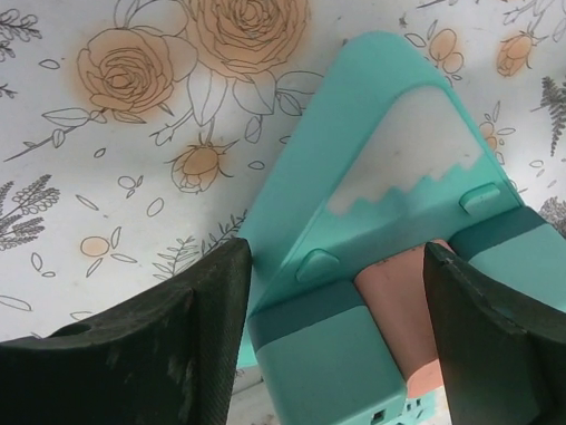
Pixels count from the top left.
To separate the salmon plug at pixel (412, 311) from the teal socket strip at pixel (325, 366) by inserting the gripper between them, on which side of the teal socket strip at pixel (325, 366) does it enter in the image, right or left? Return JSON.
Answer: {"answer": "right"}
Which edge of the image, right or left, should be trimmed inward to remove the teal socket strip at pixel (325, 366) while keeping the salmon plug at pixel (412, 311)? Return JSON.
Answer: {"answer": "left"}
